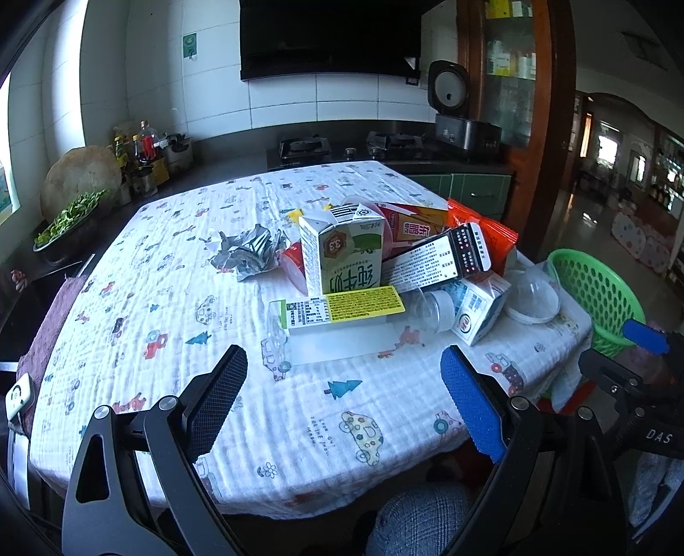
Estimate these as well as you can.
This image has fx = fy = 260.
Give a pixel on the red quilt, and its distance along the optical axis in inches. can't see any red quilt
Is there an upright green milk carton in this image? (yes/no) yes
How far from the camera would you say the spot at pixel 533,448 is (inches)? 1.8
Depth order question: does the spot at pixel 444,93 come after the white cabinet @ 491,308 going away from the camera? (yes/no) white cabinet not found
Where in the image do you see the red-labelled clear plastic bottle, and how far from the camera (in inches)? no red-labelled clear plastic bottle visible
